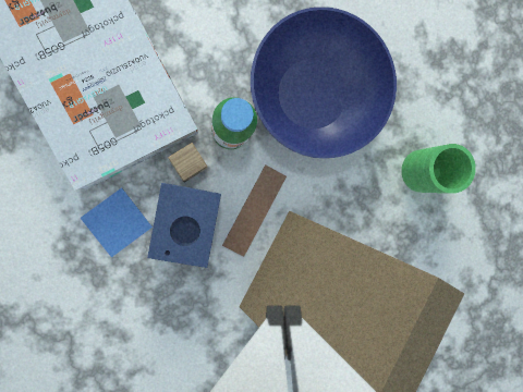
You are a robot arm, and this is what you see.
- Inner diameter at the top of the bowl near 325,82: 160 mm
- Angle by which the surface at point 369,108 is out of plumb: 40°
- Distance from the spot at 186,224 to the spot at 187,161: 71 mm
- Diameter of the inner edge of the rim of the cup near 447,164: 47 mm
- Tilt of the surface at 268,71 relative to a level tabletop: 43°
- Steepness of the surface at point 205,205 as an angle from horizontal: 0°
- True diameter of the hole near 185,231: 32 mm
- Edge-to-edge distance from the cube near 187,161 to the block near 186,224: 5 mm
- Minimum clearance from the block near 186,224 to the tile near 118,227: 7 mm
